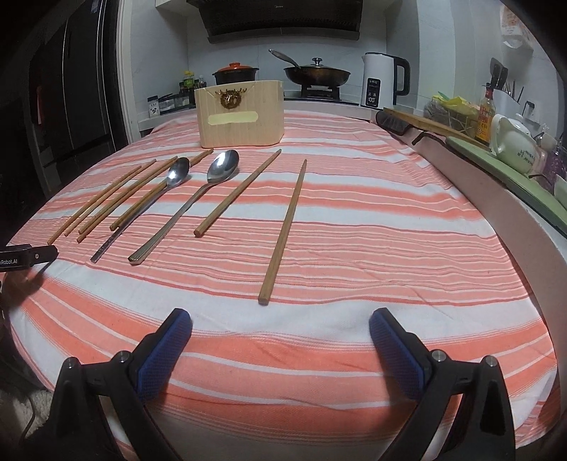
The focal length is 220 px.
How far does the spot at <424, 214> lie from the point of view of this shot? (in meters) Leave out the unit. 0.19
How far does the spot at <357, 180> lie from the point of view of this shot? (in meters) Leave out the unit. 0.25
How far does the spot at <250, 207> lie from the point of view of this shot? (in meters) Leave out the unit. 0.20
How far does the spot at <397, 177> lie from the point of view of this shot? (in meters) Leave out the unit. 0.26
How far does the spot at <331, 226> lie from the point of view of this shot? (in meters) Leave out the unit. 0.18
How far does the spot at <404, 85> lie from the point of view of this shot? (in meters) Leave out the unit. 0.54
